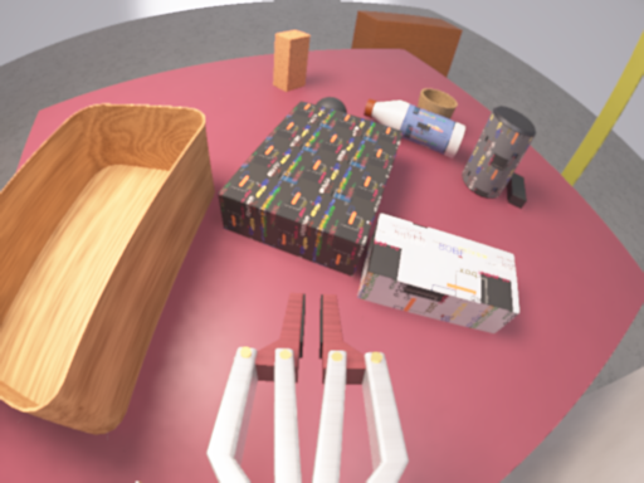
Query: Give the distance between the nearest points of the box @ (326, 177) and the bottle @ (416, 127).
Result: ~52 millimetres
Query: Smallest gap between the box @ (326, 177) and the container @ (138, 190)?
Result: ~28 millimetres
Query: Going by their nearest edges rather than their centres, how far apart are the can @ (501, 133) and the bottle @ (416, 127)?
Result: ~23 millimetres
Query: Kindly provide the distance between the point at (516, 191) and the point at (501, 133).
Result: ~112 millimetres
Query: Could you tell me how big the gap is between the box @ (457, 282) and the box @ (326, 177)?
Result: ~5 millimetres
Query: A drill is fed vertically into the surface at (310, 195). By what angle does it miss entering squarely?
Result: ~0 degrees
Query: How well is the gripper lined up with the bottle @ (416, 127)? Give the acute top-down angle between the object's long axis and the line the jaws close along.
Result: ~23 degrees
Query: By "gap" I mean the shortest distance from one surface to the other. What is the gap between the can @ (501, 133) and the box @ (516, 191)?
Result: ~13 millimetres
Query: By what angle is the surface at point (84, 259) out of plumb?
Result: ~90 degrees
